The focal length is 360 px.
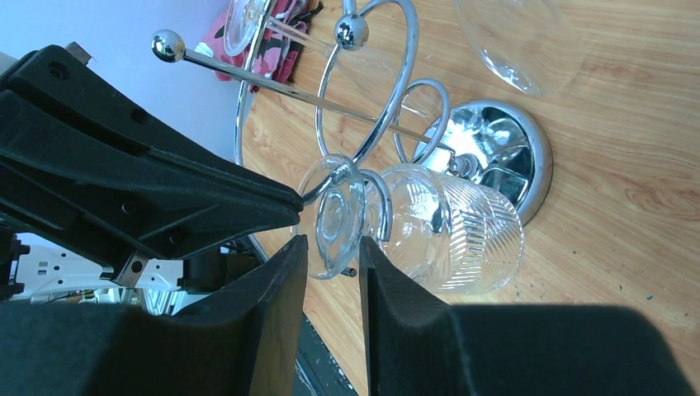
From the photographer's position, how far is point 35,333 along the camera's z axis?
3.2 cm

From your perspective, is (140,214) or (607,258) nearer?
(140,214)

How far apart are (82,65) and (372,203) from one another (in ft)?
0.452

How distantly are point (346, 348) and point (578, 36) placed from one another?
0.435 metres

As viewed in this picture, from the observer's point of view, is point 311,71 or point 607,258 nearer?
point 607,258

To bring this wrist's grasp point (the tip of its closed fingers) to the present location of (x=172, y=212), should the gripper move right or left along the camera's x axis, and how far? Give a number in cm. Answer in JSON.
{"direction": "left", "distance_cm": 7.8}

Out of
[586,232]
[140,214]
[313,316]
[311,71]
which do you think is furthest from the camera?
[311,71]

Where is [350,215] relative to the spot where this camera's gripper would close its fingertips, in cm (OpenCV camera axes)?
(0.8, -1.1, 0.9)

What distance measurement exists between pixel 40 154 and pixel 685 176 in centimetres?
37.3

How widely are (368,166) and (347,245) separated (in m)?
0.338

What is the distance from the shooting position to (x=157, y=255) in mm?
183

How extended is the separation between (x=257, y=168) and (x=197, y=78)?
0.237m

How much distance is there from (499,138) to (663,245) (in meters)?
0.148

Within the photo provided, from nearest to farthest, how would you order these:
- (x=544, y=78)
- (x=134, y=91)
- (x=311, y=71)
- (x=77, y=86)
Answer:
(x=77, y=86)
(x=544, y=78)
(x=311, y=71)
(x=134, y=91)

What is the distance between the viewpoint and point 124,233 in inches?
6.48

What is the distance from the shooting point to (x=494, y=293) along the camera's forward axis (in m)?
0.340

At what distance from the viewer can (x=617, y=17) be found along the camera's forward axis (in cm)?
29.1

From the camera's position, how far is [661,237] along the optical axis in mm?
255

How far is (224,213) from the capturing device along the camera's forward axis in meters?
0.167

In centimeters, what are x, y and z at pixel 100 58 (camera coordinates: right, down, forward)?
(-44.9, -25.1, 64.0)

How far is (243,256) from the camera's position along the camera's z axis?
25.77 inches

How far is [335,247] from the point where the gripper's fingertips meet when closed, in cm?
0.9

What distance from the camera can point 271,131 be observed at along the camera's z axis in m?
0.698

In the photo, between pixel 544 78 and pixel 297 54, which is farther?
pixel 297 54

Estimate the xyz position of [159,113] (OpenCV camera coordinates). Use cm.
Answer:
(-39.2, -17.3, 73.9)

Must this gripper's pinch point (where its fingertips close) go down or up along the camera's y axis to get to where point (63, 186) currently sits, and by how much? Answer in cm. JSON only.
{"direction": "up", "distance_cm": 2.3}

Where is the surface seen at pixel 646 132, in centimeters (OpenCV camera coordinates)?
(22.9, -4.8, 26.8)
